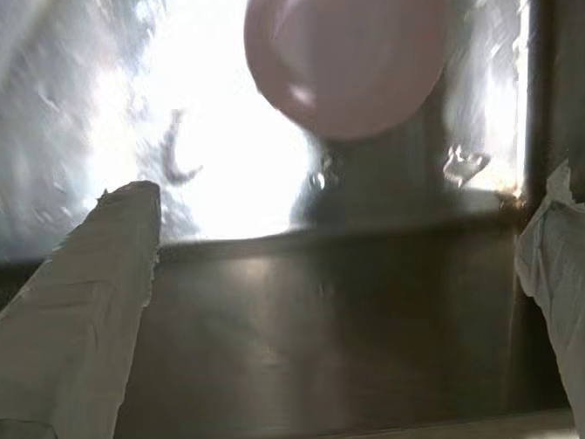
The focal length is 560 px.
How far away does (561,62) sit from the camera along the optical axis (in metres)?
0.352

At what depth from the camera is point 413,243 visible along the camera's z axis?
15.27 inches

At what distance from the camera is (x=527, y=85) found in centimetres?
37.4

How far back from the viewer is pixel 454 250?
37.6 centimetres

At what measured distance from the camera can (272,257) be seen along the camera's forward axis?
0.390 meters

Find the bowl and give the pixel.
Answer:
(346, 32)
